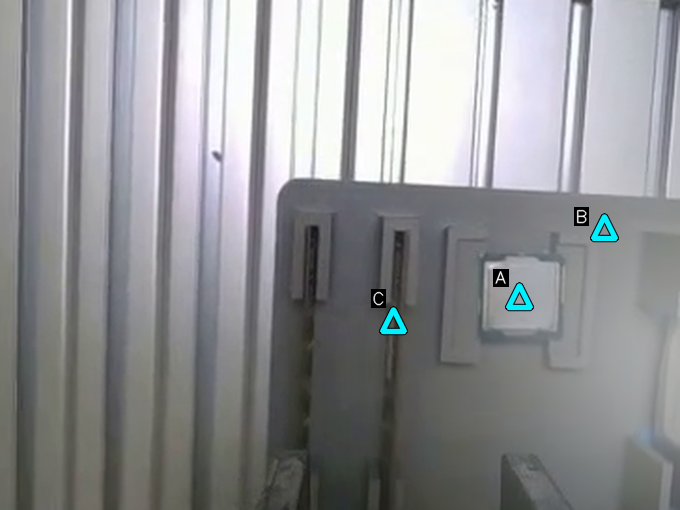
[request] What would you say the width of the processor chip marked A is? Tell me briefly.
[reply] The processor chip marked A: about 3 cm.
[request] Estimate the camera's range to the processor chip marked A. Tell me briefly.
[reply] 31 cm, roughly.
